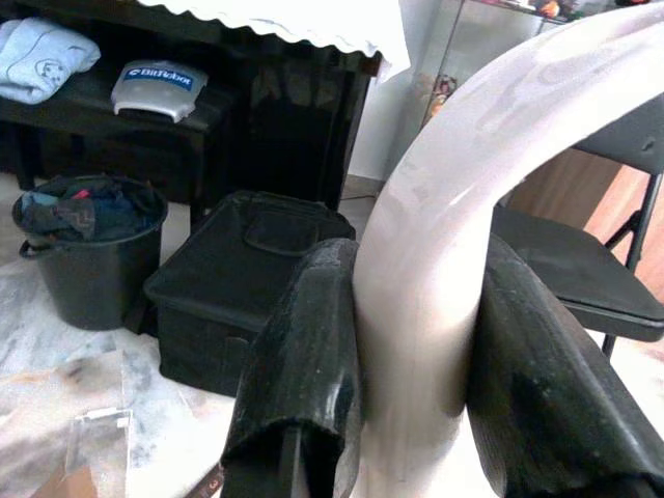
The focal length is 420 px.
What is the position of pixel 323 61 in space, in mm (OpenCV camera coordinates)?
(-25, -383, 901)

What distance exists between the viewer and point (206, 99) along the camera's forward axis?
0.966 m

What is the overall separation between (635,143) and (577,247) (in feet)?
0.798

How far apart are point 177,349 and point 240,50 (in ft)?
2.355

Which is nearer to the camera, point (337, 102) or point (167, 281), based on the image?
point (167, 281)

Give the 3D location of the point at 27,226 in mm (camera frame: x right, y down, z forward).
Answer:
(-599, -26, 814)

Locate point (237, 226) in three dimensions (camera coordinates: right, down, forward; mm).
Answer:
(-228, -32, 983)

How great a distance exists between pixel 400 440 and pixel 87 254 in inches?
34.92

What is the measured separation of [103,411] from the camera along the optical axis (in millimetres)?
807

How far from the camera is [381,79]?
914 mm

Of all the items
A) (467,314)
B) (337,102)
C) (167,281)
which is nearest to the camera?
(467,314)

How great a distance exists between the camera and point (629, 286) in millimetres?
825

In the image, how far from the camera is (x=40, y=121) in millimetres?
888

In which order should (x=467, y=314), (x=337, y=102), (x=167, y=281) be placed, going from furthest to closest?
(x=337, y=102)
(x=167, y=281)
(x=467, y=314)

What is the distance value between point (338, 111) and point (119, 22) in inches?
21.24

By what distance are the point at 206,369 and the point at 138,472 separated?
205mm

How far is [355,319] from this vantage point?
0.069 m

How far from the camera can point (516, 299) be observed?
6.3 cm

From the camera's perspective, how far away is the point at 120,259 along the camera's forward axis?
0.848 metres

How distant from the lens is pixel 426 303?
61 millimetres

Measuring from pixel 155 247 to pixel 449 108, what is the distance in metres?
0.949

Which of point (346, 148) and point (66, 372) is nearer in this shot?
point (66, 372)

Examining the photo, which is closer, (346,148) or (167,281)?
(167,281)
